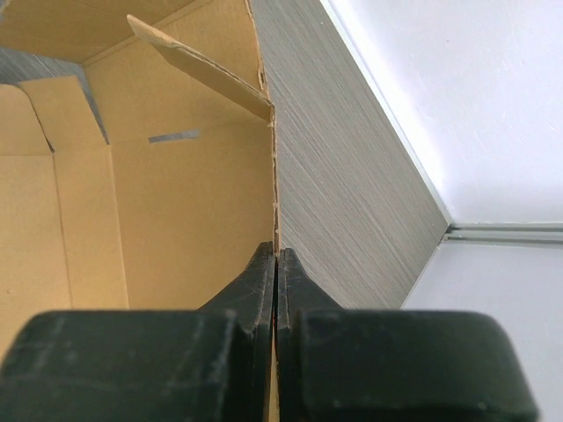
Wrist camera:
Camera distance of the spot at pixel (x=155, y=147)? ~259 mm
How far from the spot at pixel (x=160, y=112) is the spot at pixel (x=321, y=117)? ~301 mm
distance the spot at pixel (x=493, y=163) and the spot at pixel (x=12, y=126) ~627 mm
Is the spot at pixel (x=321, y=117) more in the foreground than the spot at pixel (x=500, y=342)? nope
camera to the spot at pixel (x=493, y=163) distance pls ~558 mm
